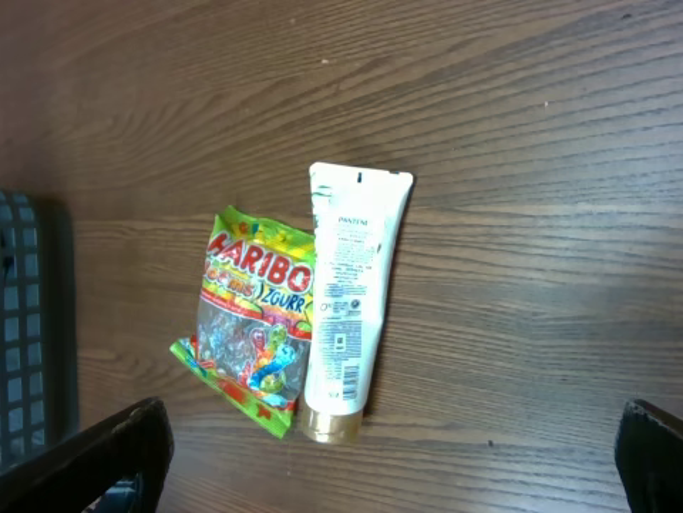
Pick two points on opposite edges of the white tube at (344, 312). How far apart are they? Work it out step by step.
Real size ≈ 21.0 cm
Endpoints: (329, 442), (362, 169)
Size in pixels = √((362 - 329)² + (442 - 169)²) = 275 px
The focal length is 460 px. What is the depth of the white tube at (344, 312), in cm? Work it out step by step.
Depth = focal length × real size / size in pixels = 460 × 21.0 / 275 = 35.1 cm
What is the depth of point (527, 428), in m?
0.33
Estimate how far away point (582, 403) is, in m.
0.31
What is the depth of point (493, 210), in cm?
32.8
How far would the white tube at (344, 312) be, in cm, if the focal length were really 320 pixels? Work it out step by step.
Depth = focal length × real size / size in pixels = 320 × 21.0 / 275 = 24.4 cm
